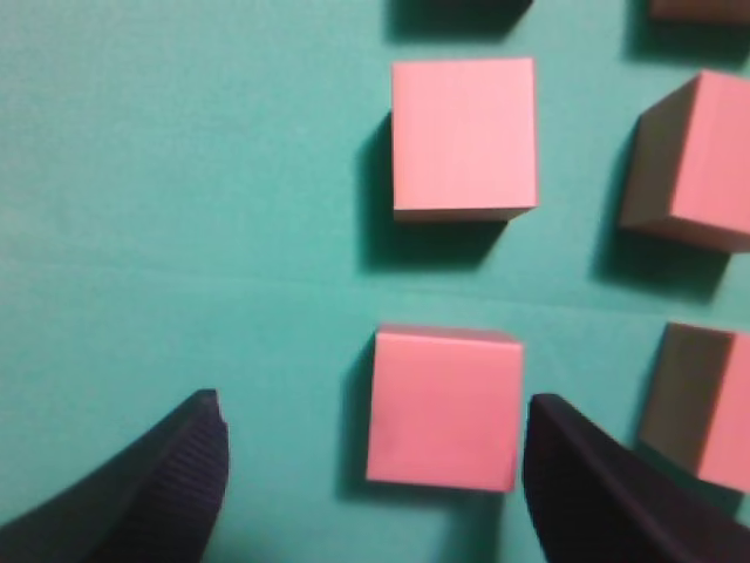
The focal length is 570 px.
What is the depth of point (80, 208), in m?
0.16
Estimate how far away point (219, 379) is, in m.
0.15
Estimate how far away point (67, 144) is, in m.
0.16
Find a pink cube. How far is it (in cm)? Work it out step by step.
Pixel: (447, 384)
Edges: (373, 402), (520, 413)
Size in pixels = √((520 - 373)² + (413 - 402)²) = 147 px
Real size ≈ 3.0 cm
Distance from the camera = focal length × real size / size in pixels = 570 × 3.0 / 147 = 11.6 cm
